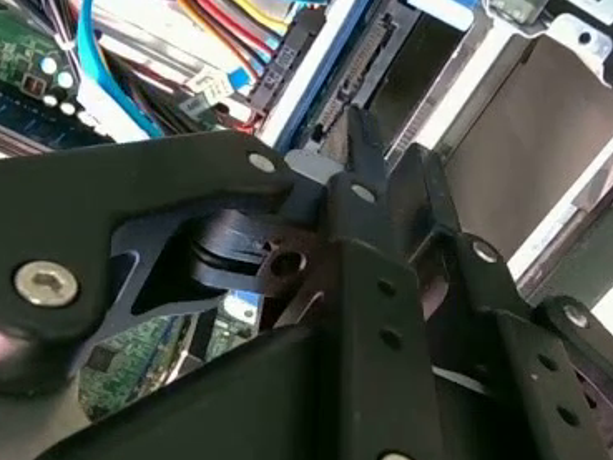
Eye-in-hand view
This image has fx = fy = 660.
What's the depth of the point at [479, 90] in this frame (millimetres)? Number only.
=> 326
distance from camera to the point at [195, 200] (millimetres)? Number only.
=> 96
Does the gap between the lens and the point at [549, 223] exceed 74mm? Reply YES or NO.
=> YES.
The point at [98, 366] is less than 330mm from camera, true? Reply YES or NO.
=> NO.
Farther one, the point at [583, 102] or the point at [454, 332]?
=> point at [583, 102]
Along the viewing direction, how far away is the point at [47, 228] (millimetres)? Number only.
=> 78
how far apart the point at [454, 332] and the point at [549, 223]
Give it in millimetres. Number only.
=> 84
